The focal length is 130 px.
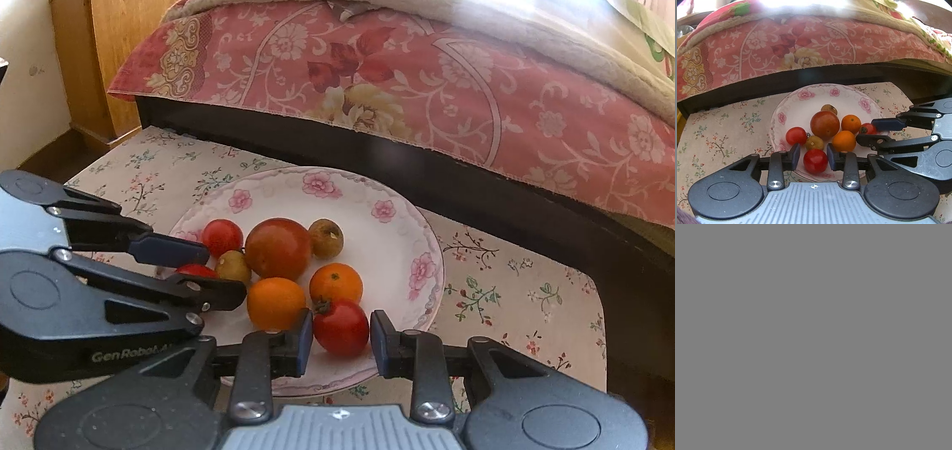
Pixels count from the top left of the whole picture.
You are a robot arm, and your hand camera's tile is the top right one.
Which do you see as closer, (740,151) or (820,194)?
(820,194)

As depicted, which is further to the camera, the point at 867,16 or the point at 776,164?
the point at 867,16

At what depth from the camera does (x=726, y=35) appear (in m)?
0.17

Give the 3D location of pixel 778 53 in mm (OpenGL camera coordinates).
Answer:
(-70, 122, -221)

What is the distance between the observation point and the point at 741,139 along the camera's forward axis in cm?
19.5

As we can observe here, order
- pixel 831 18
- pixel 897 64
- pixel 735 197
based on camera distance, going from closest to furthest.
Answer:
pixel 735 197 → pixel 831 18 → pixel 897 64

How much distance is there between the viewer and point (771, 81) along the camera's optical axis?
251mm

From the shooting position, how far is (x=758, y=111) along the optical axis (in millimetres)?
240

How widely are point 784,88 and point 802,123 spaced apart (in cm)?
10.3

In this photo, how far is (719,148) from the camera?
0.18m

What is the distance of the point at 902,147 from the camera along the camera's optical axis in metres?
0.10

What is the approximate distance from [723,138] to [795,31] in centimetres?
24.3

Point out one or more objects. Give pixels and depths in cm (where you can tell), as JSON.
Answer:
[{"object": "big dark-red tomato", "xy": [824, 124], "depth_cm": 17.0}, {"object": "small round red cherry tomato", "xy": [815, 161], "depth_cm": 13.8}, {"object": "brownish fruit", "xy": [829, 107]}, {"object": "round orange citrus fruit", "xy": [843, 141], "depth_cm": 16.2}, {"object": "small yellow-green fruit", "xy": [814, 143], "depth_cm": 16.5}, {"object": "cream floral cloth", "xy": [720, 130], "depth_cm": 20.3}]

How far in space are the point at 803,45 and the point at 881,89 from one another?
0.22m

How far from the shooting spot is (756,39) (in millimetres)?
197

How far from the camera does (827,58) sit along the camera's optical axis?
247 mm

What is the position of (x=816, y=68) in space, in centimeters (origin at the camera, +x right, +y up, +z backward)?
(0.4, 10.0, -25.6)

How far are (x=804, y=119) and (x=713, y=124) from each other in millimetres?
197
